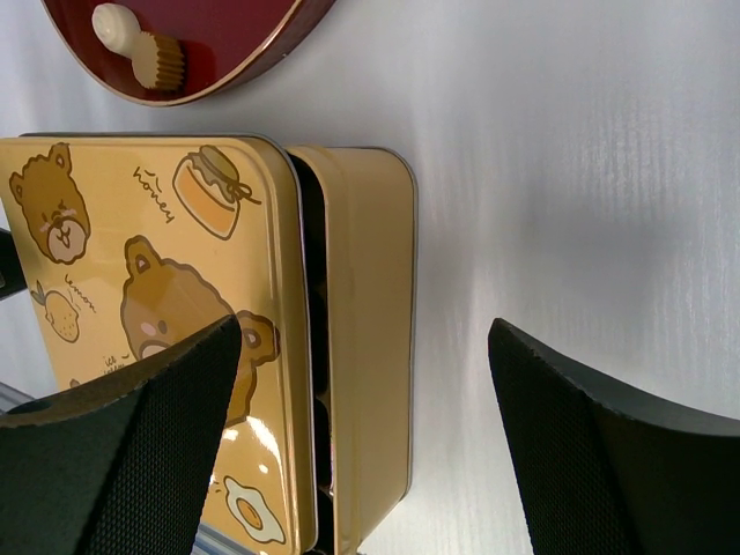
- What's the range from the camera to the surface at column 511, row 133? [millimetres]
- 163 millimetres
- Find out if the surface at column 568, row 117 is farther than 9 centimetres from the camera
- yes
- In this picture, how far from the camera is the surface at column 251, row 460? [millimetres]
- 173 millimetres
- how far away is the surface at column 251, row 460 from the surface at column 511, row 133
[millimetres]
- 156 millimetres
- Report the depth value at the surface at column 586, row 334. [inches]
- 6.4 inches
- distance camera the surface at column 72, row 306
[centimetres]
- 21.6 centimetres
